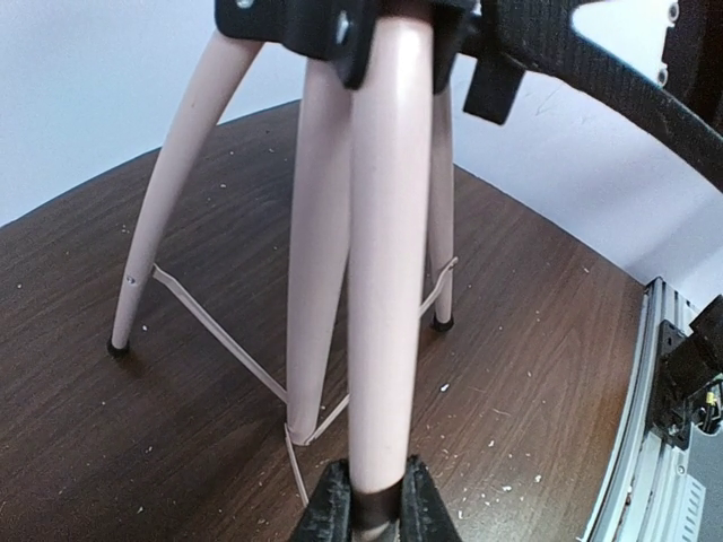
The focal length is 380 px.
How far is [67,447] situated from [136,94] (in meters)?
0.445

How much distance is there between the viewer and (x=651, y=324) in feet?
1.410

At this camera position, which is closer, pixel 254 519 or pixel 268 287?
pixel 254 519

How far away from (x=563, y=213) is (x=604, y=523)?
47.9 cm

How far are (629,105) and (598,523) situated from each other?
0.338 meters

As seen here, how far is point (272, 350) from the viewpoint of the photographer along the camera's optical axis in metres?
0.312

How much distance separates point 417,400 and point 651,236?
479 millimetres

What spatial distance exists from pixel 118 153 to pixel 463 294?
0.502 metres

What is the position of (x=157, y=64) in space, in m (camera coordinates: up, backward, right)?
(0.301, -0.410, -0.297)

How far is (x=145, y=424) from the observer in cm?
24.2

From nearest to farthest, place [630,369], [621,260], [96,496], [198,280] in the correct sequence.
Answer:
[96,496] < [198,280] < [630,369] < [621,260]

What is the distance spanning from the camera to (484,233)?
48.3cm

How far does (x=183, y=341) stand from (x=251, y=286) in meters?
0.086

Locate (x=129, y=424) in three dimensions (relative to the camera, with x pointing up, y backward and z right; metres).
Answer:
(-0.109, -0.238, -0.187)

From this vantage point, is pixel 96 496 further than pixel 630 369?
No

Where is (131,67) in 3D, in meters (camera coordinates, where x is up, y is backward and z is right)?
(0.286, -0.381, -0.320)

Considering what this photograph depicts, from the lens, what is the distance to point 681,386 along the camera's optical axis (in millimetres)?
340

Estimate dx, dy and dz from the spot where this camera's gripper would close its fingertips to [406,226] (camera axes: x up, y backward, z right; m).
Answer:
(0.061, 0.033, 0.005)

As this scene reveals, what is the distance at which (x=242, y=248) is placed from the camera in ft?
1.257

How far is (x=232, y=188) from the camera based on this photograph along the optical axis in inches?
17.71

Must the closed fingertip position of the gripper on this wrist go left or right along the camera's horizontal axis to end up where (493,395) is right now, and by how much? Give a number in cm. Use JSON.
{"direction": "right", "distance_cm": 10.8}

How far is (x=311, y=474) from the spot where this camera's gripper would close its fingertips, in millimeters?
182

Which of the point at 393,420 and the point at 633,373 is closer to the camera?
the point at 393,420

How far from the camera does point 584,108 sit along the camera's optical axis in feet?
1.538

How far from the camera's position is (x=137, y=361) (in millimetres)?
274

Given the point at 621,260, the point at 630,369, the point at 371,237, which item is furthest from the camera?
the point at 621,260

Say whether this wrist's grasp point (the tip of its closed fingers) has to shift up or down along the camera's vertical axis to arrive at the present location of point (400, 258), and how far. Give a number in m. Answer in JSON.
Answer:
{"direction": "up", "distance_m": 0.056}
